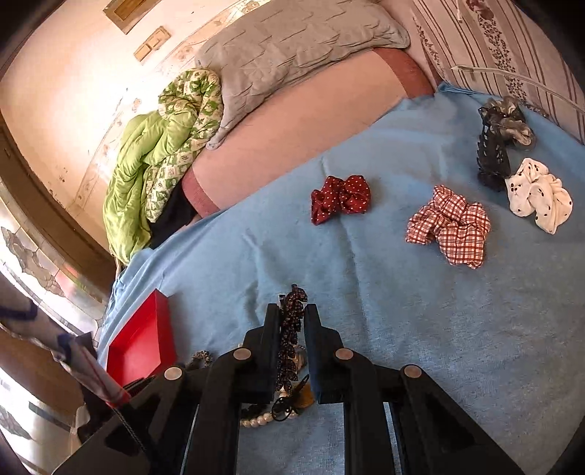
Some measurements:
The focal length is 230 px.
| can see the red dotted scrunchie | Yes. |
